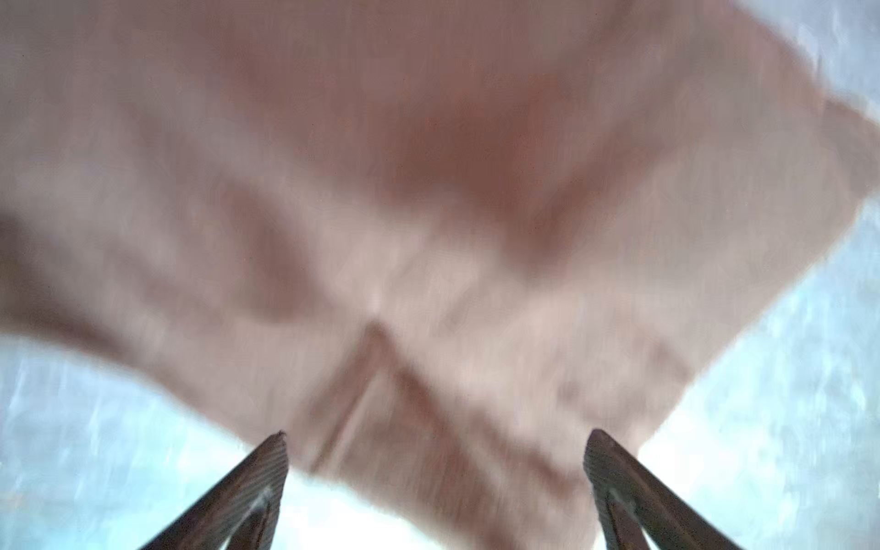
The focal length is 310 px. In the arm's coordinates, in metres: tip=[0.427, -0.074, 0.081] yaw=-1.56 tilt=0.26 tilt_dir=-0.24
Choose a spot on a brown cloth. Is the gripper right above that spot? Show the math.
Brown cloth: at (426, 230)
Going straight down, the gripper lands at: (425, 348)
Error right in the picture ~ 0.002 m
Error up in the picture ~ 0.057 m
Picture right, in the arm's axes = (cos(yaw), sin(yaw)) = (cos(-1.56), sin(-1.56)) = (0.011, -1.000)
Picture up, in the arm's axes = (-sin(yaw), cos(yaw)) = (1.000, 0.011)
Move = error right * picture right + error up * picture up = 0.002 * (0.011, -1.000) + 0.057 * (1.000, 0.011) = (0.057, -0.001) m
New position = tip + move = (0.427, -0.074) + (0.057, -0.001) = (0.484, -0.075) m
Distance to move = sqrt(0.057**2 + (-0.001)**2) = 0.057 m
Lined up (within 0.02 m)? 0.057 >= 0.02, so no
